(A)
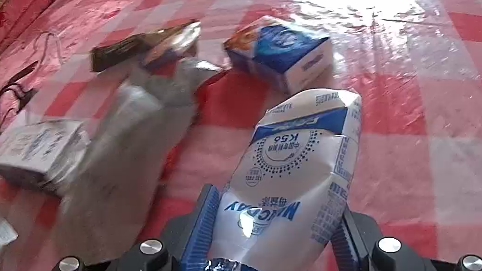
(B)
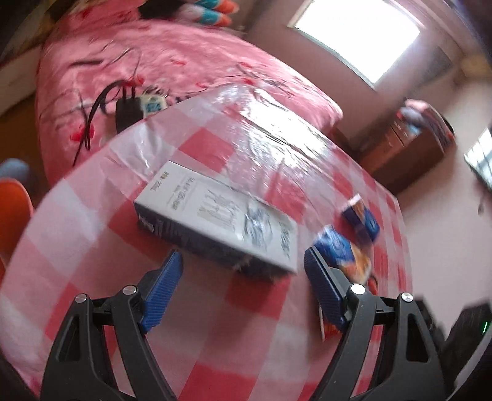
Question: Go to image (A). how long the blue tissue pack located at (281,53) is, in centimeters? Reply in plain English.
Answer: I'd guess 8.8 centimeters.

